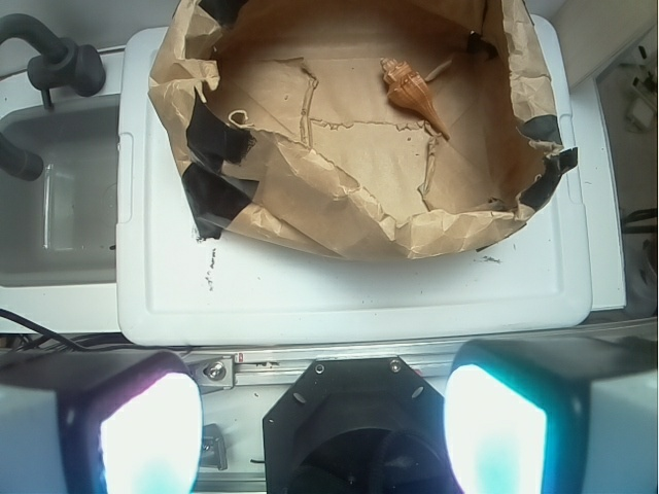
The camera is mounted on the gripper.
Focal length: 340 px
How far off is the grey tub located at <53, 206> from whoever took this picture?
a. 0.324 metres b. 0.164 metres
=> a
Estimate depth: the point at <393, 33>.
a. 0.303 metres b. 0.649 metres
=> a
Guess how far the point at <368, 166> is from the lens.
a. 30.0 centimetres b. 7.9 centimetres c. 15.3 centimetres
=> a
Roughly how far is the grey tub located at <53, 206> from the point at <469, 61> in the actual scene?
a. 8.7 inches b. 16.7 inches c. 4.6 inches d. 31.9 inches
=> b
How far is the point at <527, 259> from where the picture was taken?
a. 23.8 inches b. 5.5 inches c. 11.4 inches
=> c
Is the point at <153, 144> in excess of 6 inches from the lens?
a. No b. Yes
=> b
